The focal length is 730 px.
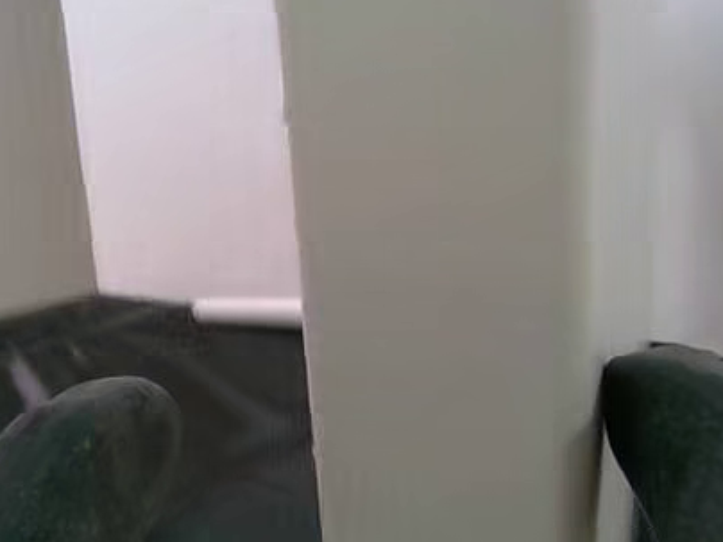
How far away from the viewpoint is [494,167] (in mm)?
82

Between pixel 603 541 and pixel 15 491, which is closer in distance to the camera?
pixel 15 491

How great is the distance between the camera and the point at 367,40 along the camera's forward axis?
8.3cm

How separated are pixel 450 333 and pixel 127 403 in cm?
4.0

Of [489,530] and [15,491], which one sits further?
[489,530]

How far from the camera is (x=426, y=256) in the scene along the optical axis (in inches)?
3.36

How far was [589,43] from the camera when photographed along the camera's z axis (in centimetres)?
8.1

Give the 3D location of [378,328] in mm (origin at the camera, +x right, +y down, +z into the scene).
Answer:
(2, 7, 89)

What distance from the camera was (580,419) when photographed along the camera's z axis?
0.089 m

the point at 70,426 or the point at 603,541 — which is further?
the point at 603,541

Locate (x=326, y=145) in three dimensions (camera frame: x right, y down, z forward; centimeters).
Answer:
(-0.4, -1.5, 8.7)

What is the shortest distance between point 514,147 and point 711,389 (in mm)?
34

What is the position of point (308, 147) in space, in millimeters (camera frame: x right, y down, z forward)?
(-7, -15, 88)

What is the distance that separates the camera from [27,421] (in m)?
0.077

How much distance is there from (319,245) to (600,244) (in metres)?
0.034

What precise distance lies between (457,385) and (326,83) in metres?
0.039

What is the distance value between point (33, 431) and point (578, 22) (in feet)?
0.236

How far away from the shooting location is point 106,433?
0.078m

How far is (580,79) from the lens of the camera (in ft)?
0.264

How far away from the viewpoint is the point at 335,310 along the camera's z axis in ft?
0.299
